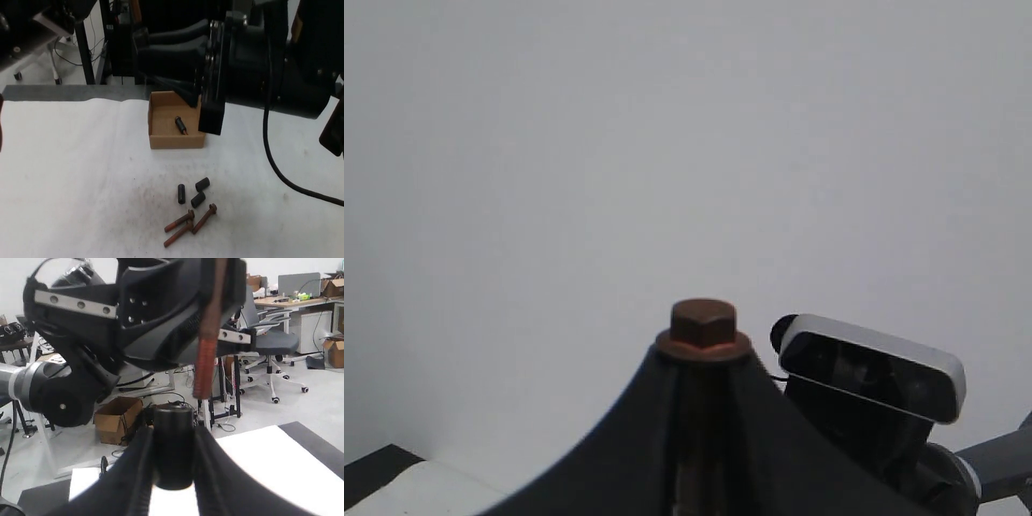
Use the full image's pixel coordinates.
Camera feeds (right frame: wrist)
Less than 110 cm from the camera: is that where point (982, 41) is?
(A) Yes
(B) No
(A) Yes
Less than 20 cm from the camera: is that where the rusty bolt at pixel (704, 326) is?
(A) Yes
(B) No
(A) Yes
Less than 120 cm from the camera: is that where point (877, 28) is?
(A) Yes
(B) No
(A) Yes
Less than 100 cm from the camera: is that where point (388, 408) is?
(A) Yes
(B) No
(A) Yes
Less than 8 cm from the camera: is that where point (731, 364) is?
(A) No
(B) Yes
(A) No
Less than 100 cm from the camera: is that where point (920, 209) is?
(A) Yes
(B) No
(A) Yes
